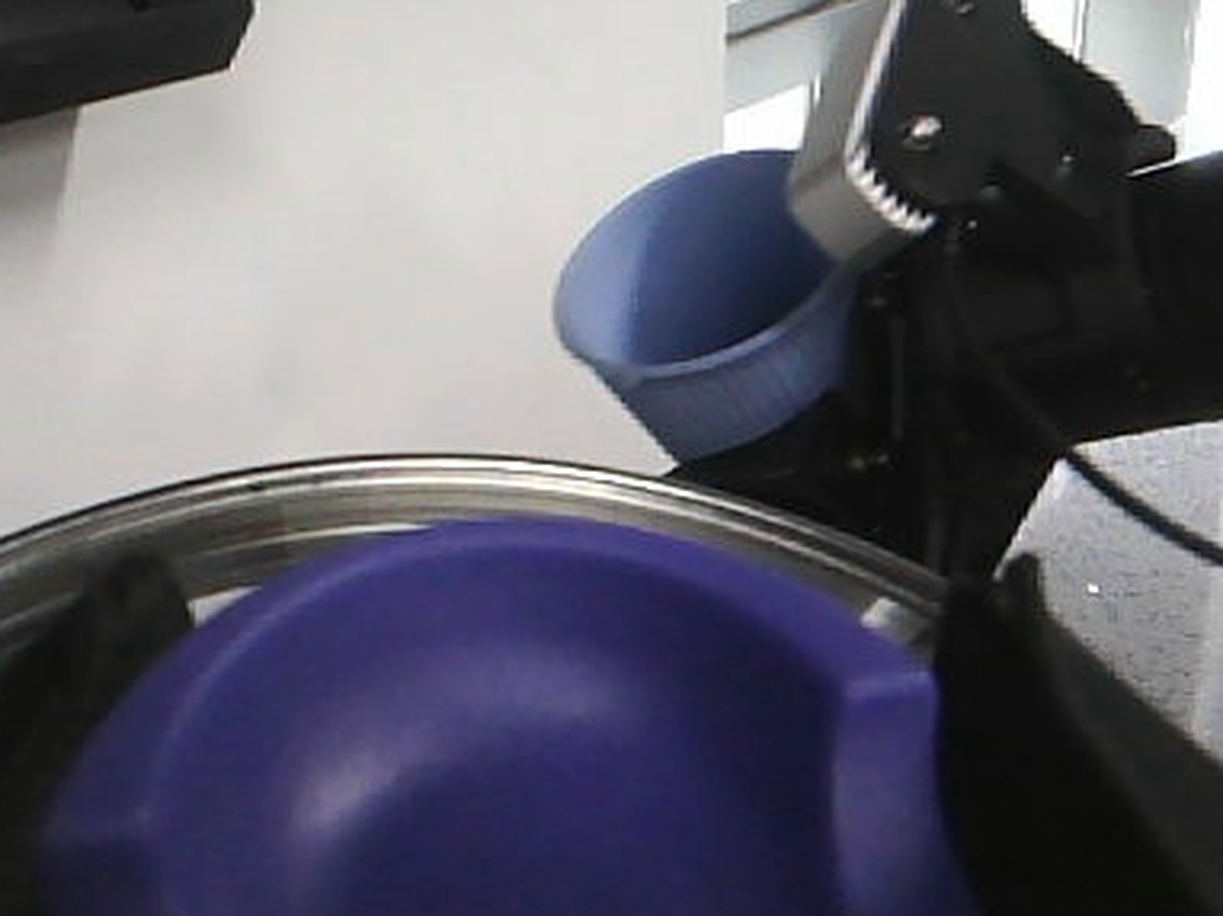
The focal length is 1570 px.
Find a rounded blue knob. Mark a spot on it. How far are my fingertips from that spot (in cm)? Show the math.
Where the fingertips would meet: pixel (566, 679), depth ≈ 11.6 cm
Rounded blue knob: pixel (510, 779), depth ≈ 10.4 cm
Forward = object depth - fingertip depth = 10.4 - 11.6 = -1.2 cm
Right of the fingertips ≈ -0.4 cm
Down from the fingertips ≈ 0.3 cm
Straight-line distance = √(forward² + right² + down²) = √((-1.2)² + (-0.4)² + 0.3²) = 1.3 cm
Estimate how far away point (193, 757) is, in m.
0.096
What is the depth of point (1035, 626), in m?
0.102
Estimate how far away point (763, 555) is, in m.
0.183
